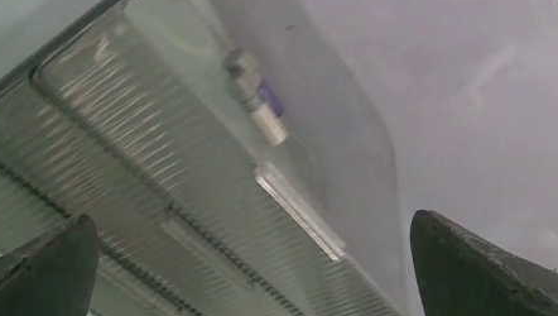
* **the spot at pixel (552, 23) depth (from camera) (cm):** 38
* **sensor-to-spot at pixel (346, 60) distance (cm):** 41
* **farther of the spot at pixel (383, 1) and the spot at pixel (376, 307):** spot at pixel (383, 1)
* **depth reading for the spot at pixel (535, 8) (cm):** 38
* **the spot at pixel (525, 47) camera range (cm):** 40
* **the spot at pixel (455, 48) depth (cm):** 40
